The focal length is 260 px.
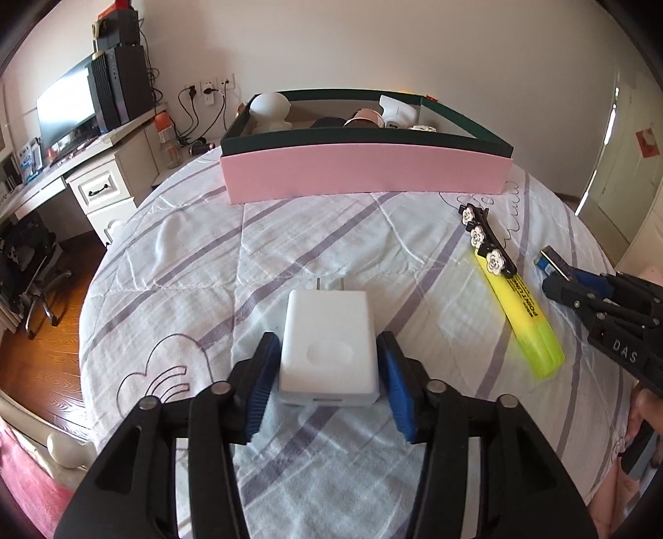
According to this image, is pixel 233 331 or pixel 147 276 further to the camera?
pixel 147 276

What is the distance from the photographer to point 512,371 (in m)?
0.102

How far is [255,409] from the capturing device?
0.074 meters

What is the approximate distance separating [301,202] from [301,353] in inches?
5.36

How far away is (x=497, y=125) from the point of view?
1.201m

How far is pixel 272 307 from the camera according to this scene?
0.438 ft

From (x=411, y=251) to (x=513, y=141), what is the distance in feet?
6.420

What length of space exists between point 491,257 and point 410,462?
0.413 feet

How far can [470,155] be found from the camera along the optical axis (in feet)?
0.626

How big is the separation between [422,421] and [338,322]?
5.5cm

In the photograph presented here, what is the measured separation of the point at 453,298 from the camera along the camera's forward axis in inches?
5.42

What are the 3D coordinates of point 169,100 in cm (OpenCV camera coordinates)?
(-77.5, -85.7, 87.0)

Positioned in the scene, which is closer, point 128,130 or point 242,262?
point 242,262

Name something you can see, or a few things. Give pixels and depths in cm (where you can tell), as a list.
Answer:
- monitor [66, 108]
- white charger plug [327, 344]: 10.1 cm

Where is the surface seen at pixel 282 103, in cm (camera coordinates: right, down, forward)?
(-5.0, -19.9, 24.9)

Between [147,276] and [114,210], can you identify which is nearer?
[147,276]

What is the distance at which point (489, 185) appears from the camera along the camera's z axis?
217mm

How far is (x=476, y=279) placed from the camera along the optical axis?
0.147 meters
